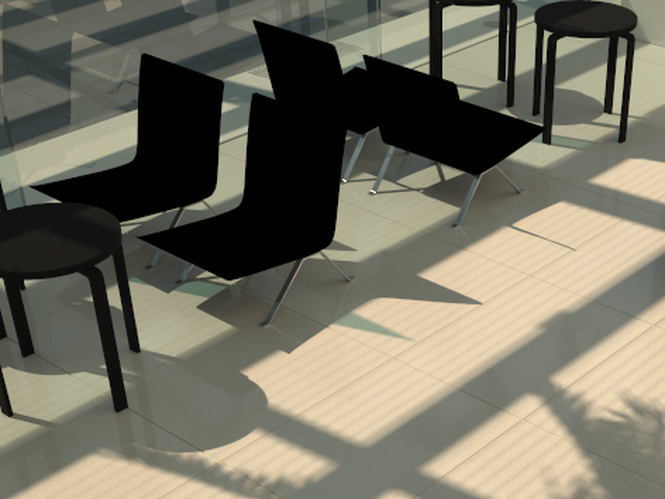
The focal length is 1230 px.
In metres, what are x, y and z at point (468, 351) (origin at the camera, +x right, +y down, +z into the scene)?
(0.68, 0.51, 6.18)

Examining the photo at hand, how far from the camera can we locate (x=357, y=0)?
8.72m

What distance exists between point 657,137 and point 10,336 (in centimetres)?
453

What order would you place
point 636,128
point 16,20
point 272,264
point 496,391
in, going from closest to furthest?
point 496,391 < point 272,264 < point 16,20 < point 636,128

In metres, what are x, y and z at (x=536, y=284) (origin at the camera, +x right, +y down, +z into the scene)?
(1.12, 0.18, 6.77)

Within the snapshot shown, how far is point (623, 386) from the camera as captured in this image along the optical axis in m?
5.83

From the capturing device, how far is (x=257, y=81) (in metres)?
8.71

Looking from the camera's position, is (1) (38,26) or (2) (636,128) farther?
(2) (636,128)

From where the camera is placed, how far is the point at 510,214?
754cm

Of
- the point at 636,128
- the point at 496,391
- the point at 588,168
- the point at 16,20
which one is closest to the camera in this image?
the point at 496,391

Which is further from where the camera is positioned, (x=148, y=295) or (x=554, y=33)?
(x=554, y=33)

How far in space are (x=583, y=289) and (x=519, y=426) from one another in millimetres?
1360

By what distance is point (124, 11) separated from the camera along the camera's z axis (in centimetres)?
780

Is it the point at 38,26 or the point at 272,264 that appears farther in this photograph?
the point at 38,26

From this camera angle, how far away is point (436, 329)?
6.39 m

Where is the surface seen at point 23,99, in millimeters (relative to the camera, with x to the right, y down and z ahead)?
(-1726, -811, 7472)

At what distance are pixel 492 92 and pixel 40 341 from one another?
4.27m

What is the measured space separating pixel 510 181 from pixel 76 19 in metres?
2.67

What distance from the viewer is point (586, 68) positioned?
32.0 feet

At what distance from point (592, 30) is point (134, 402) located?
4.00 m

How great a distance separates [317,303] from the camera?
6677mm

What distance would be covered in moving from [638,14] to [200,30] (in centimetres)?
388

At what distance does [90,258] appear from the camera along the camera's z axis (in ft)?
18.2
